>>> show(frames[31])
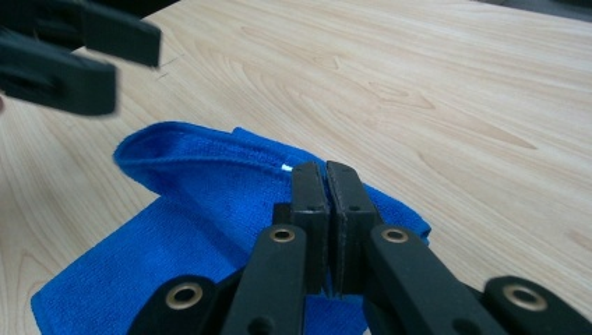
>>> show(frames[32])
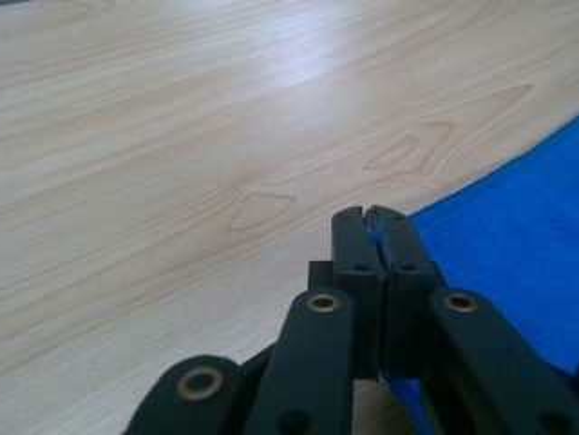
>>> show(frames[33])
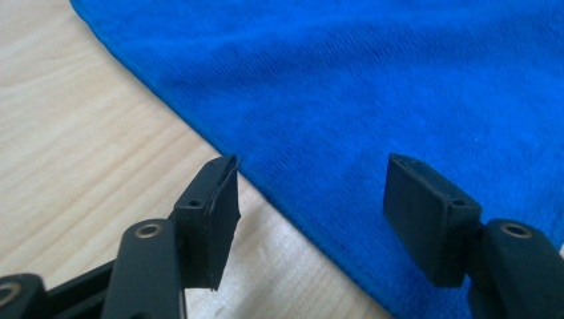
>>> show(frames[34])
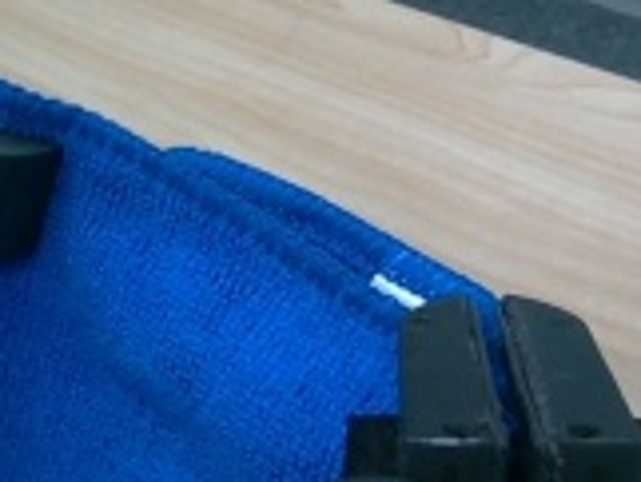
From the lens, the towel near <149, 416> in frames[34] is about 14.9 cm away.
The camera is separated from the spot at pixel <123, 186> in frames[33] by 13.2 cm.
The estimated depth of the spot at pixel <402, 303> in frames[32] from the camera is 7.7 cm.
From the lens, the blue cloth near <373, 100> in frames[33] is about 13.1 cm away.
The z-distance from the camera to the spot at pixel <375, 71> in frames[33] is 14.5 cm.
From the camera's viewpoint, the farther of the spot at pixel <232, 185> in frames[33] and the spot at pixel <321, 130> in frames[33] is the spot at pixel <321, 130> in frames[33].
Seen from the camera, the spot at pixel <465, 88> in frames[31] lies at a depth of 25.0 cm.
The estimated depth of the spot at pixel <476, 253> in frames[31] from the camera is 16.5 cm.
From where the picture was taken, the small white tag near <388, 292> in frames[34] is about 12.5 cm away.
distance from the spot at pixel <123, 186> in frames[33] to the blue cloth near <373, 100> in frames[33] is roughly 12.1 cm
